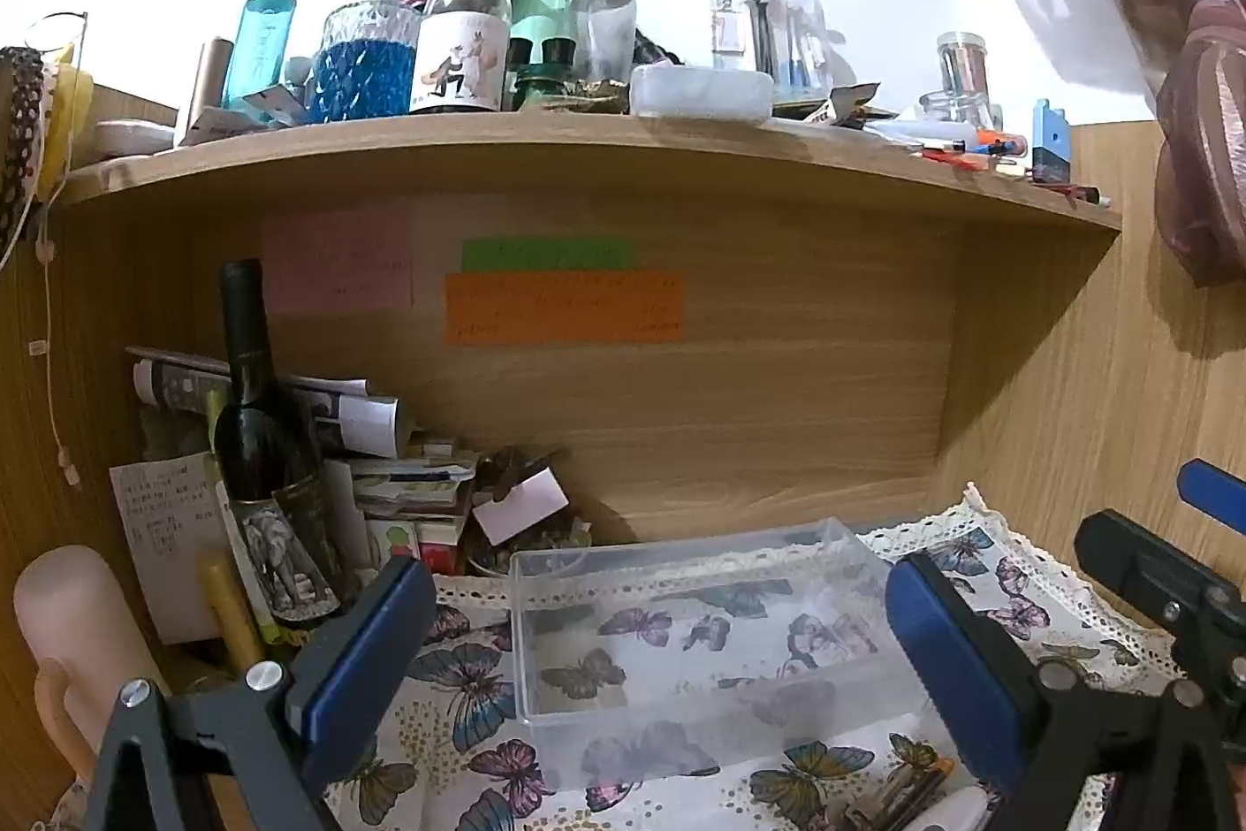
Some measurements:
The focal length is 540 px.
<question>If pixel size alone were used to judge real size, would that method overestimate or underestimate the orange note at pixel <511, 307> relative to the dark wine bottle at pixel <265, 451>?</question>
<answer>underestimate</answer>
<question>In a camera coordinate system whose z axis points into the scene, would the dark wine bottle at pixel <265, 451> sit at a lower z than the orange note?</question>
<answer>yes</answer>
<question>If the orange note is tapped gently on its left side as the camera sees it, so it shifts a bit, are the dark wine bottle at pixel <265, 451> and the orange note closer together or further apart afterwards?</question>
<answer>further apart</answer>
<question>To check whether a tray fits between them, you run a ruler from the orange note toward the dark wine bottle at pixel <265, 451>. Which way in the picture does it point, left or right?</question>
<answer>left</answer>
